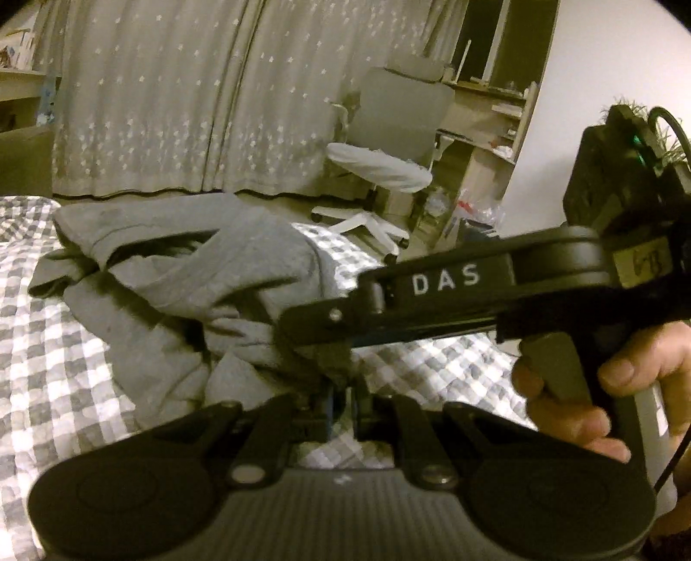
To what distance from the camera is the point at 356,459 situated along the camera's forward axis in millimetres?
172

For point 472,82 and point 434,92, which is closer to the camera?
point 434,92

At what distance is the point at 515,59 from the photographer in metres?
1.45

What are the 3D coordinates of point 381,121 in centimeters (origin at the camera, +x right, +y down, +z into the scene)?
(20.2, -94.4, 146.6)

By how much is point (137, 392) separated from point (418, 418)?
6.47 inches

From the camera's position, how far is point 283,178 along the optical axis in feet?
6.08

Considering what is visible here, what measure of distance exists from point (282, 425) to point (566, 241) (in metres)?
0.09

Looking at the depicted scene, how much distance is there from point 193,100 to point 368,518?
6.199ft

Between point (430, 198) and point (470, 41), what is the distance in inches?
56.65

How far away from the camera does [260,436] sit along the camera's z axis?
75 mm

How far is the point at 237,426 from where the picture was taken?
8.4 cm

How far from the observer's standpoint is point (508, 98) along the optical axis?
1.54m

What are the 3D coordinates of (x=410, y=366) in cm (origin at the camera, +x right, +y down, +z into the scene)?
(5.9, 5.2, 26.8)

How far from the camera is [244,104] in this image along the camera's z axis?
4.781 feet

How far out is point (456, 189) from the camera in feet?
5.61

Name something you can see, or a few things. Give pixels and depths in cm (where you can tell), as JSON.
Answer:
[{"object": "white swivel chair", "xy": [380, 181], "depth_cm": 129.6}, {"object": "crumpled grey garment", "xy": [182, 276]}, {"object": "curtains", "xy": [173, 95], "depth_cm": 126.2}, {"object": "grey-and-white checked bedspread", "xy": [43, 380]}]

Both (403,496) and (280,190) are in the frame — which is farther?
(280,190)

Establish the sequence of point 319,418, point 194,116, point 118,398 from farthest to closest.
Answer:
1. point 194,116
2. point 118,398
3. point 319,418
